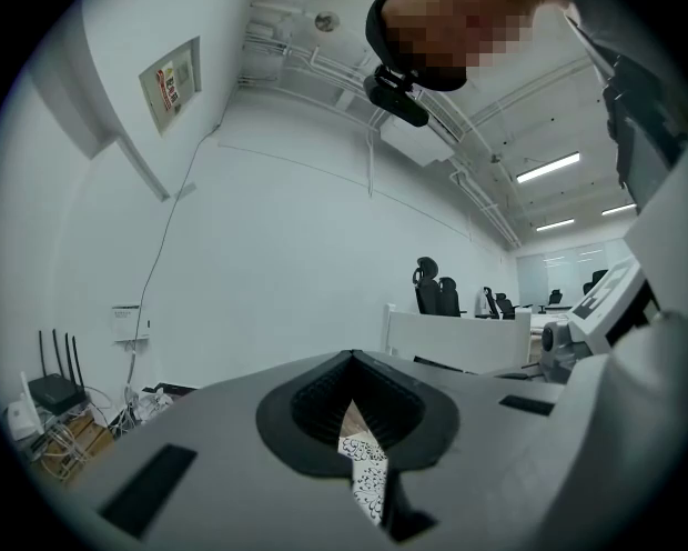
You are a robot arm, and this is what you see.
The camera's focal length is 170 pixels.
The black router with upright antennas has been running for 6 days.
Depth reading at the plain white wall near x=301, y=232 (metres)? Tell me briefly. About 1.33 metres.
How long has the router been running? 6 days
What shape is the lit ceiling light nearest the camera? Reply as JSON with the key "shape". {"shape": "long thin bar"}
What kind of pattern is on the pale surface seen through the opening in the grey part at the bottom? dark swirls on white
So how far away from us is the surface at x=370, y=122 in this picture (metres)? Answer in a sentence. The surface at x=370, y=122 sits about 1.64 metres away.
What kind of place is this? an office-like indoor room
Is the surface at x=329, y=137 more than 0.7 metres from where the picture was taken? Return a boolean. True
